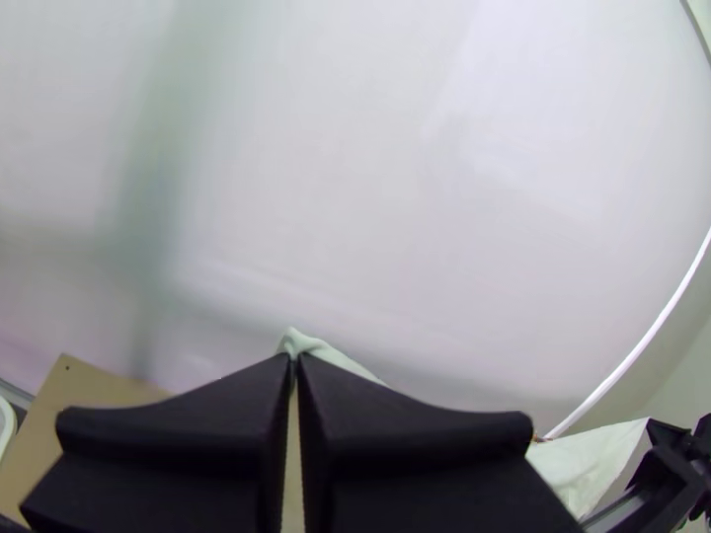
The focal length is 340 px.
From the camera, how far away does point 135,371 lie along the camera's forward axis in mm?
507

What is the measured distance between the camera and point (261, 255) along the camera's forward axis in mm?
442

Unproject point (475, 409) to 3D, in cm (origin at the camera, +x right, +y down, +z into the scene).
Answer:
(30.7, 34.1, 75.1)

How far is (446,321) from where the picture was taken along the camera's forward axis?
1.878ft

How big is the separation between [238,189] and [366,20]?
0.257 metres

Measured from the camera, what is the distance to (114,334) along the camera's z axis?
458 millimetres

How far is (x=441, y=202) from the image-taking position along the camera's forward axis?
453mm

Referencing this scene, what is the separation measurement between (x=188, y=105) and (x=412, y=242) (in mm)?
341

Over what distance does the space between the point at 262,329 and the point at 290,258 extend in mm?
135

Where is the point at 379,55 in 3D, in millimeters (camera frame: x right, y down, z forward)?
(38, -239, 337)

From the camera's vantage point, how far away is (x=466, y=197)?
1.493ft

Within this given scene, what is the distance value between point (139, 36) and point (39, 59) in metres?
0.153

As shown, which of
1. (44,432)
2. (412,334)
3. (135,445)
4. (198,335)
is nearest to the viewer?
(135,445)

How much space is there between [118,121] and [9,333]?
0.523 metres

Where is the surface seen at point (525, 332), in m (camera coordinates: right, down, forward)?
(0.359, 0.130, 0.636)

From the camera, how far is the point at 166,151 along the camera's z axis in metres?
0.341

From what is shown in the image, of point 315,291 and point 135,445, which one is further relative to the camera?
point 315,291

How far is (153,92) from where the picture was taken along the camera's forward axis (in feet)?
0.985

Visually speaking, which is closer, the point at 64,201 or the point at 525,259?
the point at 64,201

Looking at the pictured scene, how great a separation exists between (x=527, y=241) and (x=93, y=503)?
0.590 m

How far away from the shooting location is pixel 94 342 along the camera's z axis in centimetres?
45.8

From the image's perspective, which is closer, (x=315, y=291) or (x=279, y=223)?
(x=279, y=223)

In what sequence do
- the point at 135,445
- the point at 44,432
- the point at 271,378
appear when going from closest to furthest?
the point at 135,445, the point at 271,378, the point at 44,432
